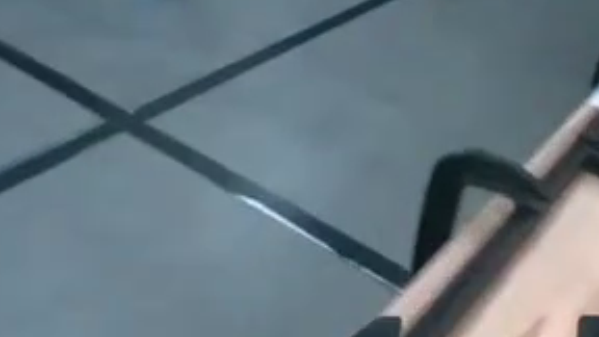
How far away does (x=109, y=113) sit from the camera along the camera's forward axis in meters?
2.220

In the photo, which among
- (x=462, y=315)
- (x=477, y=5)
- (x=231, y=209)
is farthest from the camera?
(x=477, y=5)

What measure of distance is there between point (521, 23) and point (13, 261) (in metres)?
2.197

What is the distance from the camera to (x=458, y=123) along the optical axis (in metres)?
2.233

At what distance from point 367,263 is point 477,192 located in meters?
1.158

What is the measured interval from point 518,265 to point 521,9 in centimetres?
279.9

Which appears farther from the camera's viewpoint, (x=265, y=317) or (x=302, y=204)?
(x=302, y=204)

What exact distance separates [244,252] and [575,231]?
4.164 feet

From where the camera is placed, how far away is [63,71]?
2401 mm

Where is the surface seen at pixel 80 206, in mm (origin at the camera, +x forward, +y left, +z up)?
(1864, 547, -104)

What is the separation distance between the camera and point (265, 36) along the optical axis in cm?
268.5

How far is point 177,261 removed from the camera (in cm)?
170.1

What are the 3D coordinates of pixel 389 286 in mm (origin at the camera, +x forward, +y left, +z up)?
(1639, -224, -290)

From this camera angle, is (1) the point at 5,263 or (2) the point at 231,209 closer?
(1) the point at 5,263

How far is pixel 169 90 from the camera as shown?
7.655ft

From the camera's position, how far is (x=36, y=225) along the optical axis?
5.915ft

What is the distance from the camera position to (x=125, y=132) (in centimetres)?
213.8

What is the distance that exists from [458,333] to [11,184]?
171.9 cm

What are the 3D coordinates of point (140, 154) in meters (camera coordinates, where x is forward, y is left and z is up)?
(2.046, 0.436, 0.033)

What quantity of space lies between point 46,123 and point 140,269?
69.8cm

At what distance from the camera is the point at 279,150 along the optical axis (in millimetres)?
2081

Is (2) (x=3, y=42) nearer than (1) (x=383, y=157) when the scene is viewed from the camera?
No

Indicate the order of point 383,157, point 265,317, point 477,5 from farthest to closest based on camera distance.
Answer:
1. point 477,5
2. point 383,157
3. point 265,317
